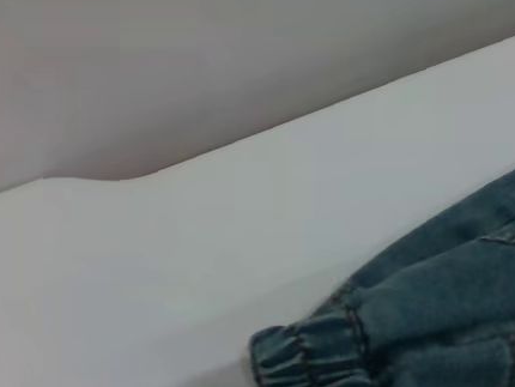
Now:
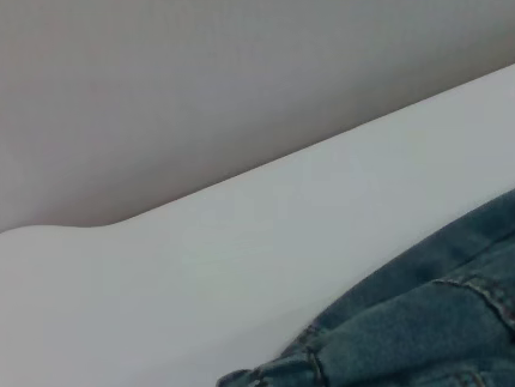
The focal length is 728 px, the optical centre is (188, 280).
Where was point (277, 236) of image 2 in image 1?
[308, 193]
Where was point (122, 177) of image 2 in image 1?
[145, 131]
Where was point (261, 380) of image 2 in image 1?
[297, 336]
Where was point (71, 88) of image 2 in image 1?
[95, 30]
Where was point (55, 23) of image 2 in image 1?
out of view
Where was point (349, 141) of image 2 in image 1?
[384, 97]
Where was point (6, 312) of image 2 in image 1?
[24, 266]
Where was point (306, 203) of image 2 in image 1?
[338, 159]
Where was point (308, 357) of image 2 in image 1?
[347, 314]
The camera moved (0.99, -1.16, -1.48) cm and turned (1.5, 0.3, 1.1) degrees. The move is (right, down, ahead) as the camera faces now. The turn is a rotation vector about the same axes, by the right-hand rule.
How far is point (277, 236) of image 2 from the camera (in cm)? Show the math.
Same point in image 1: (308, 193)
Lens distortion: small
Corrected for the turn = (308, 193) rotated by (-1.5, -0.3, -1.1) degrees = (302, 210)
Disparity in y = 210 - 236 = -26 px
Pixels from centre = 210 - 280 = -70 px
Depth = (focal length × move down - pixels from centre × move ahead) / disparity = (728 × (-1.16) - (-70) × (-1.48)) / (-26) = (-844.48 - 103.6) / (-26) = -948.08 / (-26) = 36.5 cm
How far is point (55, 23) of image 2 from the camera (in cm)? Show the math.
Same point in image 1: out of view, so can't triangulate
Depth by eye ≈ 31.9 cm
